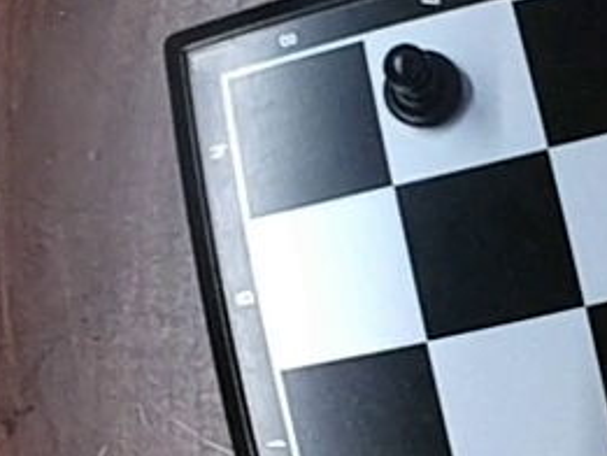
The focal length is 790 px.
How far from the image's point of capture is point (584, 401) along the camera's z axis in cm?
14.2

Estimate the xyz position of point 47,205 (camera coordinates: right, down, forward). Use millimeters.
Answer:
(-69, -5, 205)

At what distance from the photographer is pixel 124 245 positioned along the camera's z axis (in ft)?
0.642

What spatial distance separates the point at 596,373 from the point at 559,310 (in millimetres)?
14

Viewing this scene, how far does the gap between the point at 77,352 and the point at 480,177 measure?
0.370ft

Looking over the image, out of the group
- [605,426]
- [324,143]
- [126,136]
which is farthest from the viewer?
[126,136]

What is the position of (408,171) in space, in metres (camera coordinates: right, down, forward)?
(0.021, -0.011, 0.156)

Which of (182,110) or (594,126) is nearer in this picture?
(594,126)

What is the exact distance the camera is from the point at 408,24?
6.22 inches

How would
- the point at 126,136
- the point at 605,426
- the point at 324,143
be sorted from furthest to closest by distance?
1. the point at 126,136
2. the point at 324,143
3. the point at 605,426

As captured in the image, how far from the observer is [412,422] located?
0.500 feet

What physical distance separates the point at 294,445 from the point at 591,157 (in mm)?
84

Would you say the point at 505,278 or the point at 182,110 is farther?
the point at 182,110

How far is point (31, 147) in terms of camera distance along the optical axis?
208 millimetres

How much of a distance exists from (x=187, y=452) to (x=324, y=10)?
0.108 m

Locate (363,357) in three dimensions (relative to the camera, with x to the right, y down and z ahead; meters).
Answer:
(0.012, 0.026, 0.157)

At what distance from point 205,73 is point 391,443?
0.088m

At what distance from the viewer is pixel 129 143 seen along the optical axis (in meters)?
0.197

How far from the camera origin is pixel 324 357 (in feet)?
0.522

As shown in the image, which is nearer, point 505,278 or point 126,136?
point 505,278

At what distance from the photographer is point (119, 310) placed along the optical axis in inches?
7.67

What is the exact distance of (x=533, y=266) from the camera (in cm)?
14.7
